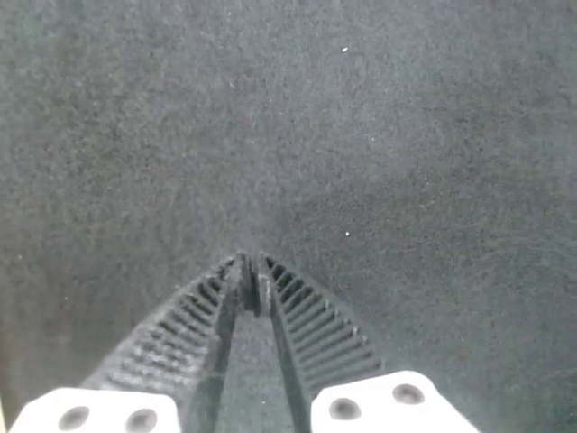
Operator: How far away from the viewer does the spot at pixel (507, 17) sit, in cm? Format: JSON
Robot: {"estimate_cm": 13.7}
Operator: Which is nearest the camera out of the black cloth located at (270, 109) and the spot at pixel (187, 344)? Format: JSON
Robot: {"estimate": "spot at pixel (187, 344)"}
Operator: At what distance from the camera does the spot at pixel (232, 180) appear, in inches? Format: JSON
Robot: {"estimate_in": 5.6}
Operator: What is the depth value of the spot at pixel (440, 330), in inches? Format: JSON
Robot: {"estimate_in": 5.4}
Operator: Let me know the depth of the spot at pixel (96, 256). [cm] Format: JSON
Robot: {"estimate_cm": 14.0}
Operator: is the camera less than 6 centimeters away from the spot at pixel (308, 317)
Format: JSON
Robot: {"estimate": false}
